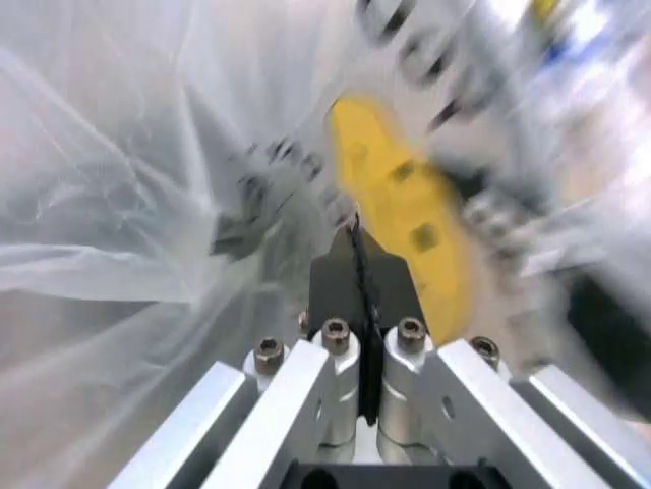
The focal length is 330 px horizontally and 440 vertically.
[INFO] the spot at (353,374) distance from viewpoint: 9.1 centimeters
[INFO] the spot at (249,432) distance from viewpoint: 6.3 centimeters
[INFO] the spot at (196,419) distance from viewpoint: 6.9 centimeters
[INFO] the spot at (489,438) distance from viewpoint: 6.5 centimeters
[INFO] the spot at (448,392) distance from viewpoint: 7.6 centimeters
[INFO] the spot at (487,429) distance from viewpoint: 6.5 centimeters
